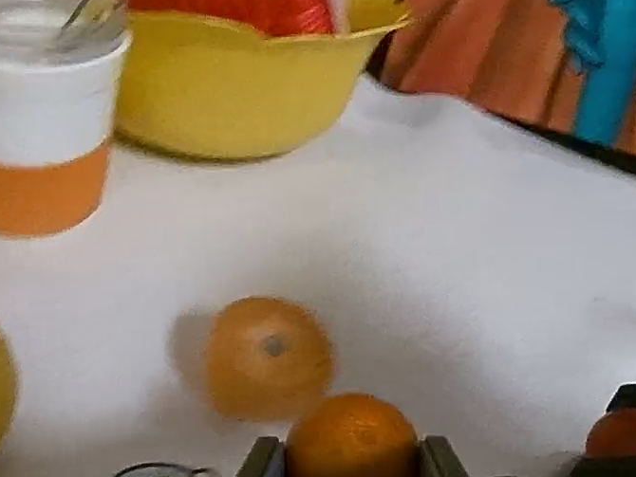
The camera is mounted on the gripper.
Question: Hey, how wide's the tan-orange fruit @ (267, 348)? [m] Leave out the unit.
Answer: 0.045

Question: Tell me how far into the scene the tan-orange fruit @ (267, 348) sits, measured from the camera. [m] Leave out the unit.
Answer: 0.244

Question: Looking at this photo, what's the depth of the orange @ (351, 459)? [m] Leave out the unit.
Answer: 0.152

